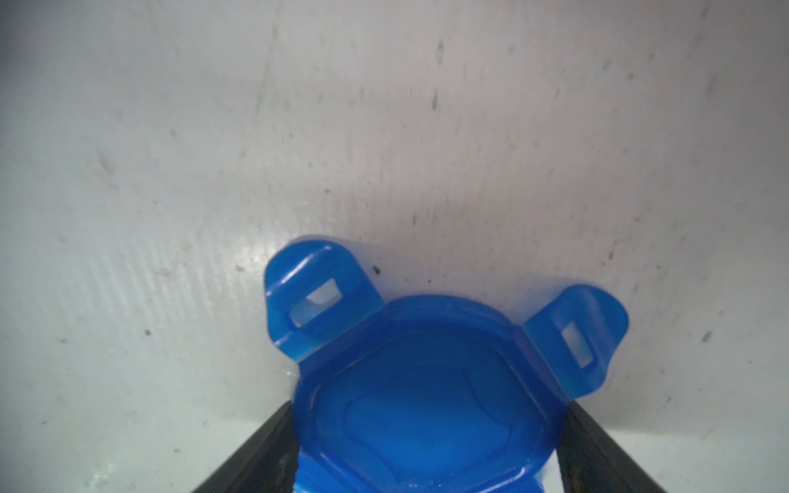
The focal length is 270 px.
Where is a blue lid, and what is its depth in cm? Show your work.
Location: (437, 425)
Edges: (299, 366), (607, 366)
Apparent size = 607 − 299 = 308 px
Real size ≈ 9.0 cm
Depth = focal length × real size ÷ apparent size = 270 × 9.0 ÷ 308 = 7.9 cm
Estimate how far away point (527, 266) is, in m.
0.07
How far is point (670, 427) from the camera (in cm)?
9.5
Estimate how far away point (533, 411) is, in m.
0.08
